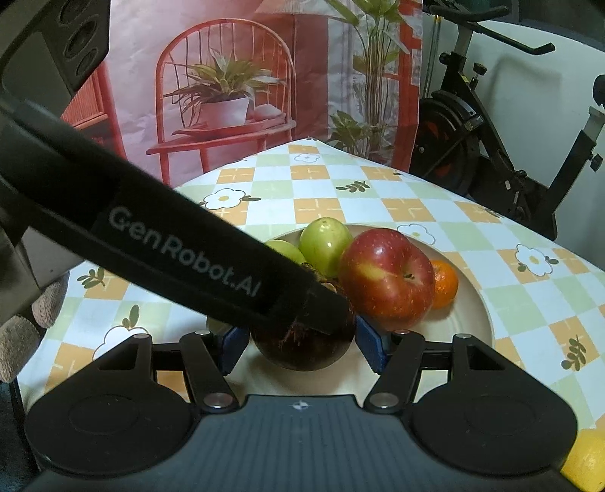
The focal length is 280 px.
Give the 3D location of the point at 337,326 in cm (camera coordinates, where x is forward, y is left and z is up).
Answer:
(11.9, -1.6, -3.3)

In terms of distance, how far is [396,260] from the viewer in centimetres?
15.4

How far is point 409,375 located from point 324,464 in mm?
39

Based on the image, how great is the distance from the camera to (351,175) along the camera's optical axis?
0.397 metres

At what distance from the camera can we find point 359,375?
162mm

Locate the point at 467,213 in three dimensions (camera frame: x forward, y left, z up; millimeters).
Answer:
(319, -216, 47)

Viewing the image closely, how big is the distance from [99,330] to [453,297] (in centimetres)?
28.5

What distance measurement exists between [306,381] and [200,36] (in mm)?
806

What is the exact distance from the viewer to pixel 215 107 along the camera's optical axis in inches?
27.70

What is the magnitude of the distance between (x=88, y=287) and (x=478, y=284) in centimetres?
38.1

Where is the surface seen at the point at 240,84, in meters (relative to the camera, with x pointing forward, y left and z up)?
(0.689, 0.168, 0.466)

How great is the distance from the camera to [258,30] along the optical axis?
60.3 centimetres

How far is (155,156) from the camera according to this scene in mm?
716

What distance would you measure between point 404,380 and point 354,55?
94.9cm

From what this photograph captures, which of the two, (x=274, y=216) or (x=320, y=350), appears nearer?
(x=320, y=350)

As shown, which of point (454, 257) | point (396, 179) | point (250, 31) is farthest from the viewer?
point (250, 31)

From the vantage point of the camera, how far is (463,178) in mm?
932

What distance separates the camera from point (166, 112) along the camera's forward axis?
65.6 cm

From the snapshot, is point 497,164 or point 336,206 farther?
point 497,164

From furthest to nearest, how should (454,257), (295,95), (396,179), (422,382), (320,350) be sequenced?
1. (295,95)
2. (396,179)
3. (454,257)
4. (422,382)
5. (320,350)

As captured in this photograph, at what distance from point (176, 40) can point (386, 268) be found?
0.777 metres

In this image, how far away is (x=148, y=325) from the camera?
0.198m

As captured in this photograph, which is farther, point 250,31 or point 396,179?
point 250,31
